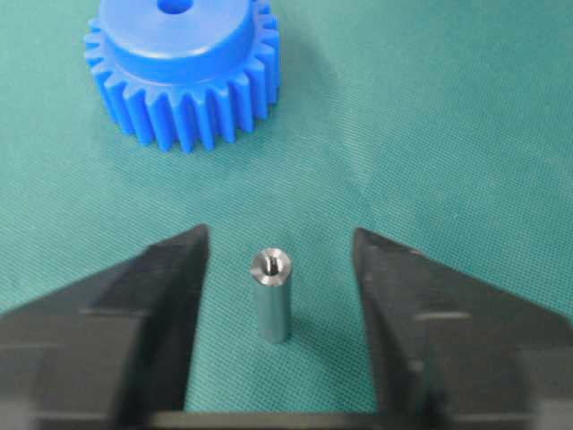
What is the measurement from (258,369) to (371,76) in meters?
0.143

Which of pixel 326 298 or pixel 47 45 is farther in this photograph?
pixel 47 45

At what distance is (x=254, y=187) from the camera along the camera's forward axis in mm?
234

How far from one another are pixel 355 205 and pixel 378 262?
0.095 metres

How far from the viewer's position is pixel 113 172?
0.780 feet

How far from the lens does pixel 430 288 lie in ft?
0.358

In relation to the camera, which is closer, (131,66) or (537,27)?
(131,66)

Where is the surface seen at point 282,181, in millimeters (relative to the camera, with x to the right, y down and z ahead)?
(0, -17, 235)

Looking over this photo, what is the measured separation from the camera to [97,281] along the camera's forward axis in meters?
0.108

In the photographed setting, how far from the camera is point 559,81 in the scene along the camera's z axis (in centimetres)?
26.2

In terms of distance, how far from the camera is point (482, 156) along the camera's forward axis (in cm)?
24.0

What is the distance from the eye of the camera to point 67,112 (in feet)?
0.836

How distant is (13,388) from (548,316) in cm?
8.3

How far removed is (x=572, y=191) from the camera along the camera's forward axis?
0.231 meters

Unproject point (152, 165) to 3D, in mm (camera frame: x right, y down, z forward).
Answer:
(-54, -24, 240)

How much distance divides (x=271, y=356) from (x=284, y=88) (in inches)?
4.87

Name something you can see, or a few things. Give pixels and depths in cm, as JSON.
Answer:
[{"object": "shaft", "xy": [270, 296], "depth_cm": 16.5}, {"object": "green cloth", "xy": [447, 134], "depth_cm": 24.6}, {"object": "medium gear", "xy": [183, 72], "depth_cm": 21.6}]
